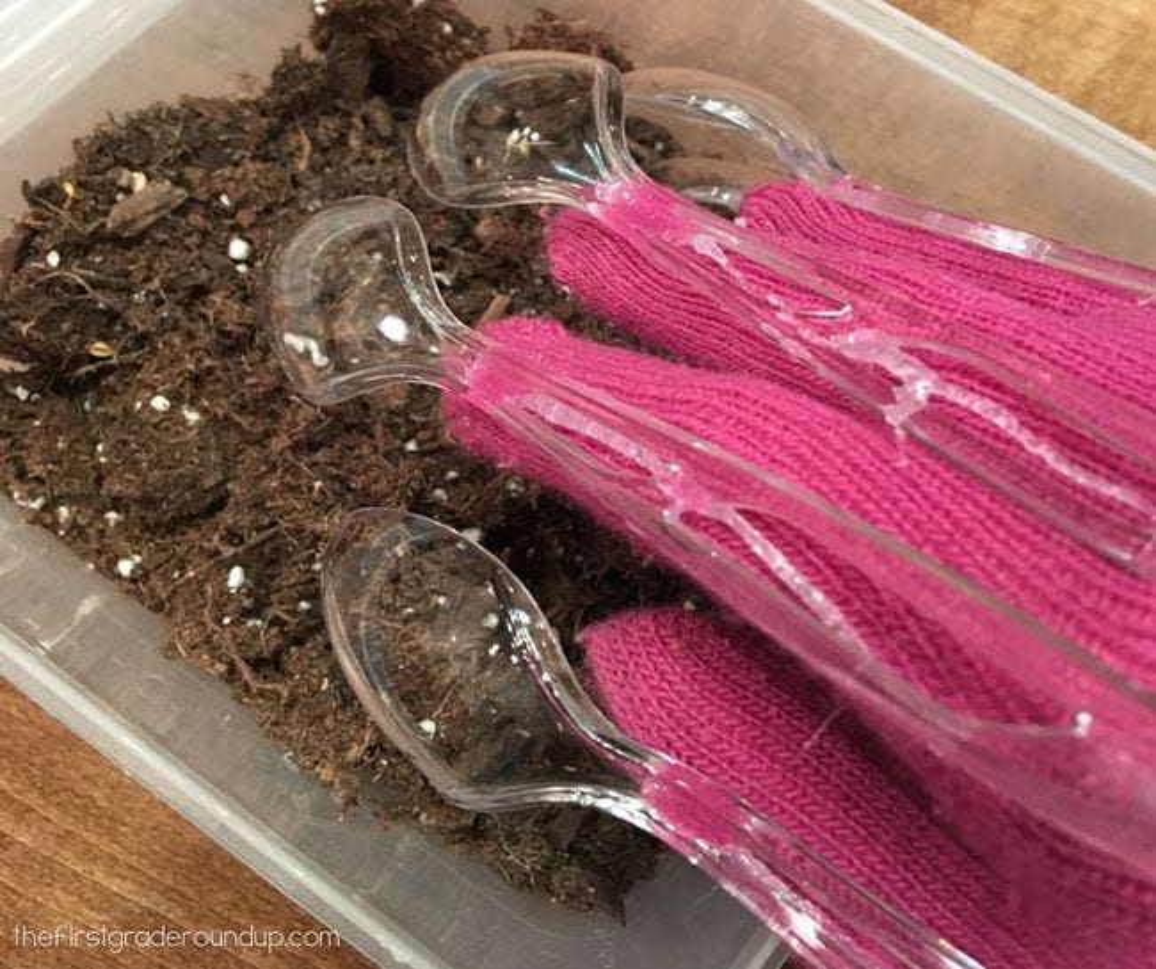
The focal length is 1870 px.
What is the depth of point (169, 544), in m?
0.289
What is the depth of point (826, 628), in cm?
22.5
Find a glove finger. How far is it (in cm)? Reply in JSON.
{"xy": [845, 484], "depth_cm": 22.7}
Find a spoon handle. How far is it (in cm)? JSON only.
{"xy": [788, 879], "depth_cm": 24.8}
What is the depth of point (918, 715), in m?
0.218
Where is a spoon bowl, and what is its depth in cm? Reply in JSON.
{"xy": [521, 130], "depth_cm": 30.1}
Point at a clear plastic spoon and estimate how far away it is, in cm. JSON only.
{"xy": [806, 297], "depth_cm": 26.6}
